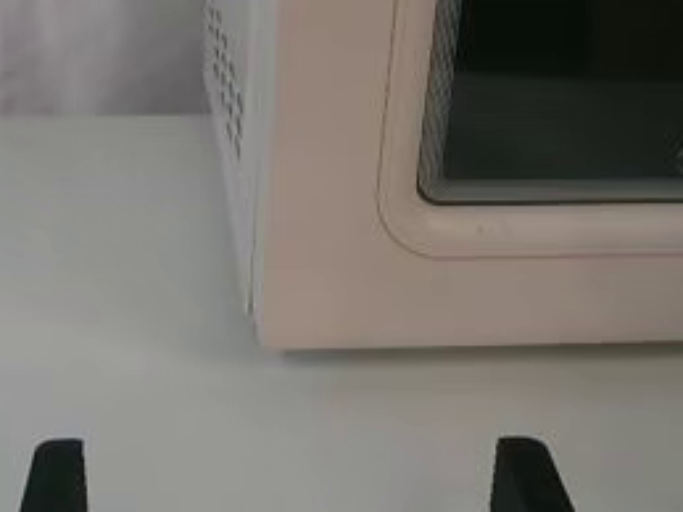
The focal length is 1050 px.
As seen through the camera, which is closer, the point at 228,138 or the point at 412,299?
the point at 412,299

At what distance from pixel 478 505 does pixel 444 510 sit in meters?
0.011

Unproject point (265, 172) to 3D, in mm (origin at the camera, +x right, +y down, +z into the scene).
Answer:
(-26, -28, 354)

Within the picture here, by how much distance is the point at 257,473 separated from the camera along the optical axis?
0.350 metres

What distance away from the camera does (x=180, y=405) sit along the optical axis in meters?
0.377

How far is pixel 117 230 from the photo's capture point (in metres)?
0.489

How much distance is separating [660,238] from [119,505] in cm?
21.1

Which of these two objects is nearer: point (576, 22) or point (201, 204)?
point (576, 22)

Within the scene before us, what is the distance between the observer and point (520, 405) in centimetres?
39.3

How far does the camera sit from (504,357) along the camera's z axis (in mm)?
420

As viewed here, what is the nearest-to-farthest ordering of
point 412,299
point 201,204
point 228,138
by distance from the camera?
point 412,299 → point 228,138 → point 201,204

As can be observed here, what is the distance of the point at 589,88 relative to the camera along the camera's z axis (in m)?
0.364

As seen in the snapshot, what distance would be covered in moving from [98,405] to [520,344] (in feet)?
0.516

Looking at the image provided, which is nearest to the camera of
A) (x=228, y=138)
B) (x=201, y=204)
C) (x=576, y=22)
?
(x=576, y=22)

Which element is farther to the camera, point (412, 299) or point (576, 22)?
point (412, 299)

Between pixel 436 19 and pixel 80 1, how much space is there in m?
0.366

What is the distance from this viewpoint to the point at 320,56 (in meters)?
0.333

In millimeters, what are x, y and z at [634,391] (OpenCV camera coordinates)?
(106, 48, 405)

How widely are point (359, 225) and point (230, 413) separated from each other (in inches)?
3.15

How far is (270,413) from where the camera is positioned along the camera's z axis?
378 mm

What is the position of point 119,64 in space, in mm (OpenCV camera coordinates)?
(-143, -123, 660)

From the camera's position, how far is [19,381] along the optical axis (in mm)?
381

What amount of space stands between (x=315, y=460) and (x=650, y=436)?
0.386 ft
